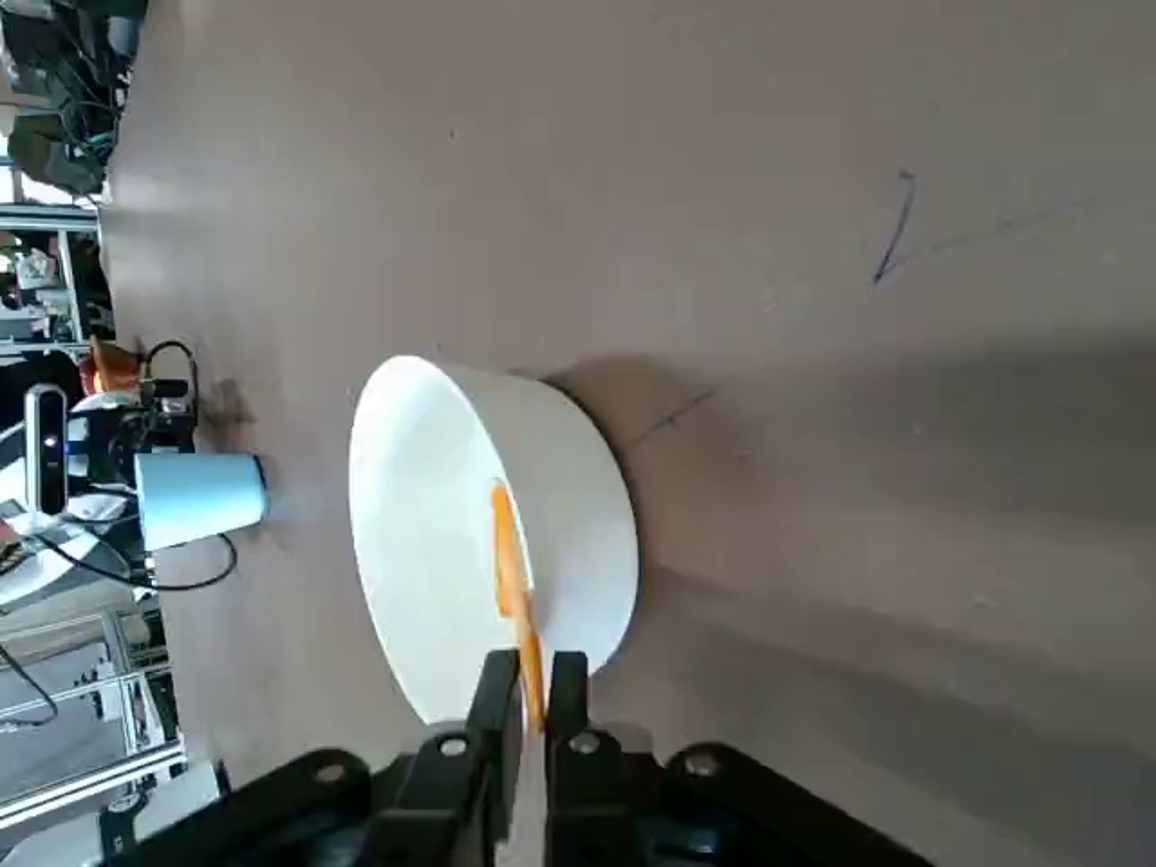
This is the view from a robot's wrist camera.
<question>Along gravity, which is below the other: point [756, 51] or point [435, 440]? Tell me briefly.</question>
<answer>Point [756, 51] is lower.</answer>
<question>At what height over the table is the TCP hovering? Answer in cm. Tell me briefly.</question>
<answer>The tips are 5.0cm up.</answer>
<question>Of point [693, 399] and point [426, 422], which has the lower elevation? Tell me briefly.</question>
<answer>It's point [693, 399].</answer>
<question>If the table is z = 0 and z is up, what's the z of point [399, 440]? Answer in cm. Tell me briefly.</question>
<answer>It's 3.5cm up.</answer>
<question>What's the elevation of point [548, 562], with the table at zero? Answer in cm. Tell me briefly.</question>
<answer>It's 4.0cm up.</answer>
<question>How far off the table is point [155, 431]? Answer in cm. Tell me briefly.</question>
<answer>Its height is 6.3cm.</answer>
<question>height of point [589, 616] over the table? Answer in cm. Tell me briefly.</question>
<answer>It's 2.6cm up.</answer>
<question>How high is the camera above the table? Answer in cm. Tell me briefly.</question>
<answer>It's 12.9cm up.</answer>
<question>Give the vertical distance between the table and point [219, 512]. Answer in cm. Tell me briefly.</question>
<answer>Its height is 3.7cm.</answer>
